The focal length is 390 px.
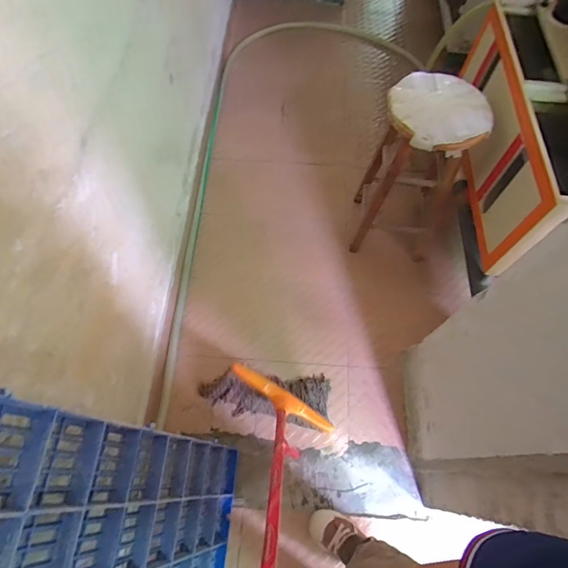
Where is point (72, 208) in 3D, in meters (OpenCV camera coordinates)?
(-0.395, -0.142, 0.721)

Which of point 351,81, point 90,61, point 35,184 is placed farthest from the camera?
point 351,81

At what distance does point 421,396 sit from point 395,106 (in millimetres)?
838

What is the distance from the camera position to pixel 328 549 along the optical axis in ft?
3.43

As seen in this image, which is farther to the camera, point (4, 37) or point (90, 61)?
point (90, 61)

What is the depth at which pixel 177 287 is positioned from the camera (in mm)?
1400

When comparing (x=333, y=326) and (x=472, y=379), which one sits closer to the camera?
(x=472, y=379)

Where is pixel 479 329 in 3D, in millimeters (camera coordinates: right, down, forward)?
(448, 104, 882)

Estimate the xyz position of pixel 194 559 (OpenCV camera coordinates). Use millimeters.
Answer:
(-218, 670, 936)

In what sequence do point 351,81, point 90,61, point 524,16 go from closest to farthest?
point 90,61 < point 524,16 < point 351,81

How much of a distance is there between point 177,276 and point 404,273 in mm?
875

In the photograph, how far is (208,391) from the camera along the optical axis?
1.25 metres

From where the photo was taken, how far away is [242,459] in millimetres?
1181

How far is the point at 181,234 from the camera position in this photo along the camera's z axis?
1.43 m

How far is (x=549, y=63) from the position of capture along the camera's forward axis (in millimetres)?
1043

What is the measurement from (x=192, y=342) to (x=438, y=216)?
1.01 m

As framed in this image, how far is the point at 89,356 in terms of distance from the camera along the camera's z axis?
0.83 metres

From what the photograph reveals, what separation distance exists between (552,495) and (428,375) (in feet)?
1.65

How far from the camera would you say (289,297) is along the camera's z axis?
1.47 metres

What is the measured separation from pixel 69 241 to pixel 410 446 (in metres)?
1.11

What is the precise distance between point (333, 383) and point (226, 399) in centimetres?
35.9

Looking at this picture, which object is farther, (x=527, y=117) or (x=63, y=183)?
(x=527, y=117)

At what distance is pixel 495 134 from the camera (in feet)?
3.58
